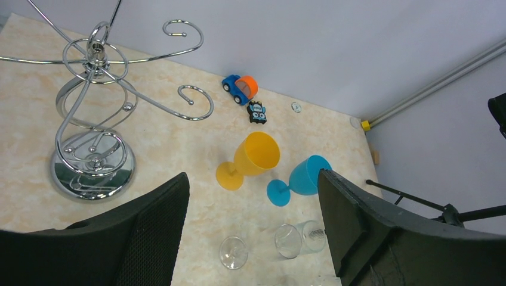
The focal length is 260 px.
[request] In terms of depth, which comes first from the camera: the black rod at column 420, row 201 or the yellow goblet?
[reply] The yellow goblet
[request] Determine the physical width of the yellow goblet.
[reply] 7 cm
